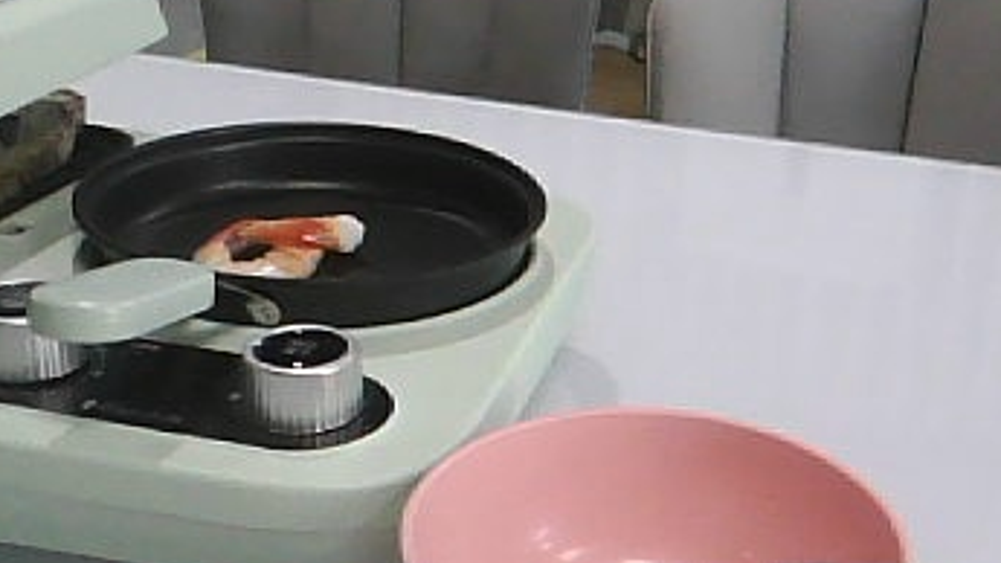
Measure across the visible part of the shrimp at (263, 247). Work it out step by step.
Real size ≈ 5.5 cm
Endpoints: (195, 250), (357, 245)
Size in the image = √((357 − 195)² + (250 − 245)²) = 162 px
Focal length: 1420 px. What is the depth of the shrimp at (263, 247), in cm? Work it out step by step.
Depth = focal length × real size / size in the image = 1420 × 5.5 / 162 = 48.2 cm
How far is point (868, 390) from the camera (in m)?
0.60
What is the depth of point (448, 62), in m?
1.81
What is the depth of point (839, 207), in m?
0.81
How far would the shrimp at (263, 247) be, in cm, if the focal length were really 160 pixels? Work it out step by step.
Depth = focal length × real size / size in the image = 160 × 5.5 / 162 = 5.4 cm
